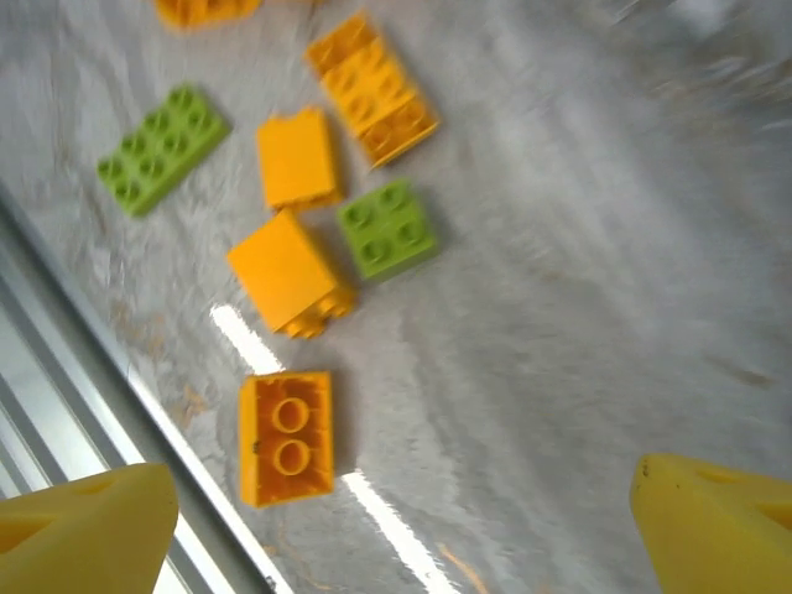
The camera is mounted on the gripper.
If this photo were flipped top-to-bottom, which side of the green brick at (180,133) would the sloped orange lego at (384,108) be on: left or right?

Right.

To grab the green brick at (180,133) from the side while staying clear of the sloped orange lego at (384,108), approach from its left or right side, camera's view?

Left.

